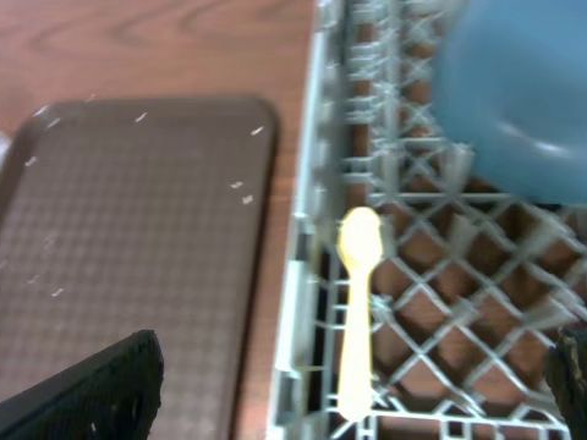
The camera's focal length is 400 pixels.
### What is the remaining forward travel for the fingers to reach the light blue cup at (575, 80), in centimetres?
20.3

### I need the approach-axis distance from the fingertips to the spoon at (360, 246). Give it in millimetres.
209

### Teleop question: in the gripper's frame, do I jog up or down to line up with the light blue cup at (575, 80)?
up

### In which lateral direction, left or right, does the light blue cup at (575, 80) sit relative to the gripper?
right

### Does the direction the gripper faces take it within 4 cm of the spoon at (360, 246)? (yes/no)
No.

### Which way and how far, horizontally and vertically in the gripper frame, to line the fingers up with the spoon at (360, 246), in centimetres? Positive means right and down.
0.7, 8.2

